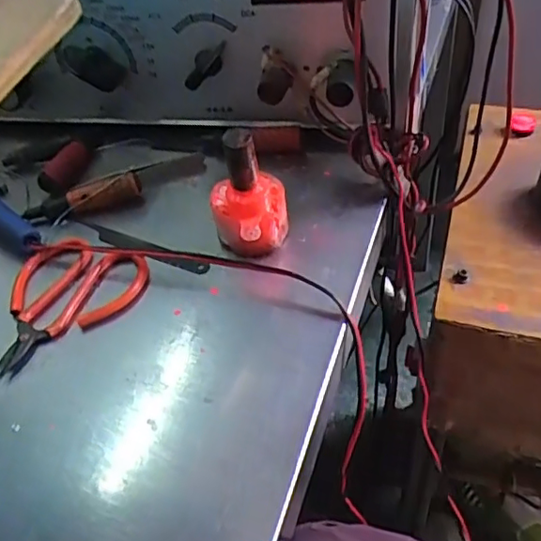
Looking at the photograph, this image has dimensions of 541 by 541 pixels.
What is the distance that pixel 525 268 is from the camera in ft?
1.609

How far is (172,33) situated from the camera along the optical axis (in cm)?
42.9

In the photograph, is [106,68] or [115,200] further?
[106,68]

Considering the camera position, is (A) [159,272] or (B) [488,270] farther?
(B) [488,270]

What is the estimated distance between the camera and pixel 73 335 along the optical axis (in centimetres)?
33.7

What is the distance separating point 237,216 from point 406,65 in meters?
0.154

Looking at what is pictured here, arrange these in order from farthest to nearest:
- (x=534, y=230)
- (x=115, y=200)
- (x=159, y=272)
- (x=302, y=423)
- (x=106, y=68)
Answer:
(x=534, y=230), (x=106, y=68), (x=115, y=200), (x=159, y=272), (x=302, y=423)

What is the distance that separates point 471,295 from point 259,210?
0.733ft

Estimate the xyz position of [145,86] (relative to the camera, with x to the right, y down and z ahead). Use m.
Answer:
(-0.103, -0.151, 0.467)

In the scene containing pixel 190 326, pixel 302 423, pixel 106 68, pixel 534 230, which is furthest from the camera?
pixel 534 230

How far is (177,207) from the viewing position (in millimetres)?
420

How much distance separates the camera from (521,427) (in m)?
0.523

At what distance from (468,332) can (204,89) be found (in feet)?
0.946

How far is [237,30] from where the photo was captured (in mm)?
415

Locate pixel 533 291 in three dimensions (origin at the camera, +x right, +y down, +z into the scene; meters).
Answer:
(0.217, 0.017, 0.470)

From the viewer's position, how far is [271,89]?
1.345 ft

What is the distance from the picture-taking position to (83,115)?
500mm

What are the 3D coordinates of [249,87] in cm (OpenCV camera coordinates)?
(-1.6, -14.2, 44.3)

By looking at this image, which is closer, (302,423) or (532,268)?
(302,423)

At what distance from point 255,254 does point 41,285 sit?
0.475ft

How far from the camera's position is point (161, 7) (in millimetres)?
417

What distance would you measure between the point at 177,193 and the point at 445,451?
385 mm

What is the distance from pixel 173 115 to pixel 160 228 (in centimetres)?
12.5
